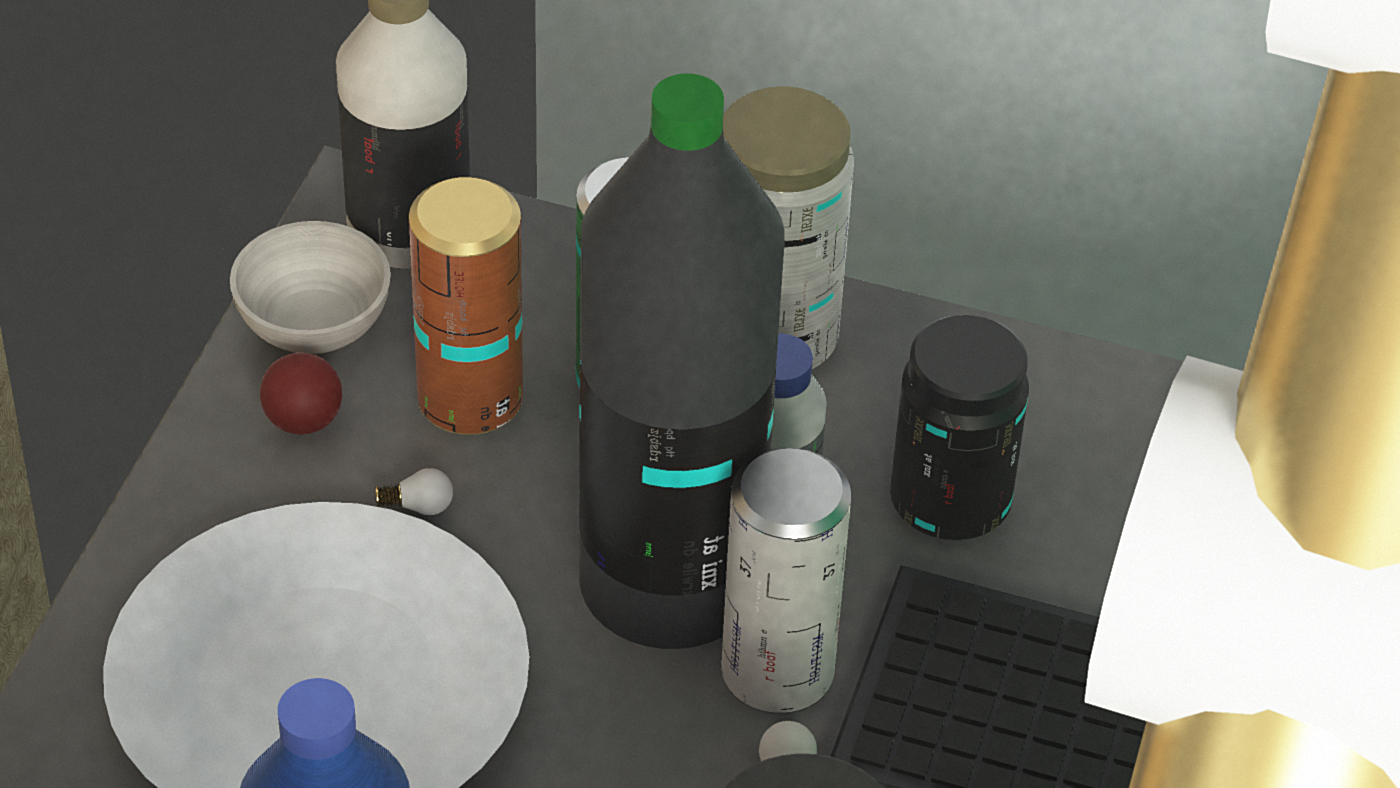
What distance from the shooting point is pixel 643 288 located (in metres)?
1.408

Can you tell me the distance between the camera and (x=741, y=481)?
1472 millimetres

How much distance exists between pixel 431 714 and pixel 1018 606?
282 mm

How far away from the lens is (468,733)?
152.5 cm

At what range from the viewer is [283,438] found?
1661 mm

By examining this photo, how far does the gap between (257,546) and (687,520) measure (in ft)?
0.735

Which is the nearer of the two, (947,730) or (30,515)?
(947,730)

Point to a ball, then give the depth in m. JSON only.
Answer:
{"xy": [301, 393], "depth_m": 1.634}

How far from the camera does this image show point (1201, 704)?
830 mm

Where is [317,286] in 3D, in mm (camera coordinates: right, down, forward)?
(-198, -56, 1726)

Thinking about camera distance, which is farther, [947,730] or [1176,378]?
[947,730]

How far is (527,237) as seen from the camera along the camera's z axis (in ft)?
5.782

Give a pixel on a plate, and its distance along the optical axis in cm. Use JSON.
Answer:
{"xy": [310, 618], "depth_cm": 157.9}

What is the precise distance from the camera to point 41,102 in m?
3.048

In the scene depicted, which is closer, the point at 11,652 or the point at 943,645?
the point at 943,645

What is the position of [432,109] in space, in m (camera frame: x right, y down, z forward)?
(-0.134, -0.142, 1.668)

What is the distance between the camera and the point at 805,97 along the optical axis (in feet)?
5.335

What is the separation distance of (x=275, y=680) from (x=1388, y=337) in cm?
86.8

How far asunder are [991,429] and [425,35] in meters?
0.347
